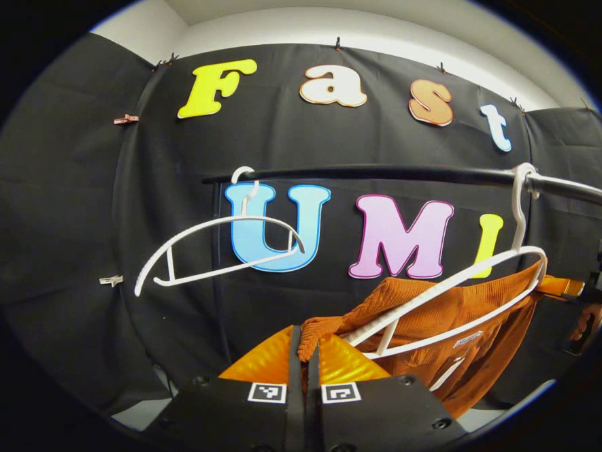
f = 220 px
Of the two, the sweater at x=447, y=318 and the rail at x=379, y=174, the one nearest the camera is the sweater.
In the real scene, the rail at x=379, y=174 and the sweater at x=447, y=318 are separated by 18 cm, point to point.
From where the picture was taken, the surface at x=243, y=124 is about 67 cm away.
